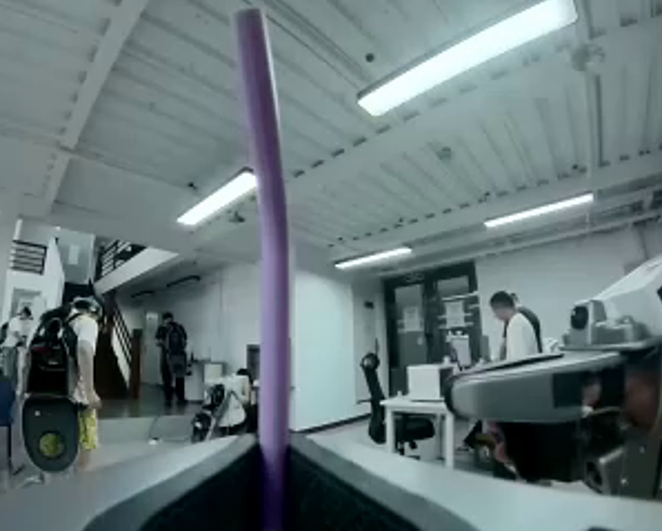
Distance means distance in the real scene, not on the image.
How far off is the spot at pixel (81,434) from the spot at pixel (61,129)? Going straight from the spot at pixel (61,129) to the spot at pixel (81,434) covers 232.9 cm.
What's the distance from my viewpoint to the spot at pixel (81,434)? From where the picture was taken, the spot at pixel (81,434) is about 148.0 cm away.
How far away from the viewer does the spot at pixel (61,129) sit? Along the camera's viewing axis, the spot at pixel (61,129) is 207.6 cm out.
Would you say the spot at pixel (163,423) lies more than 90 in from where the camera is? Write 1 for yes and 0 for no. 1
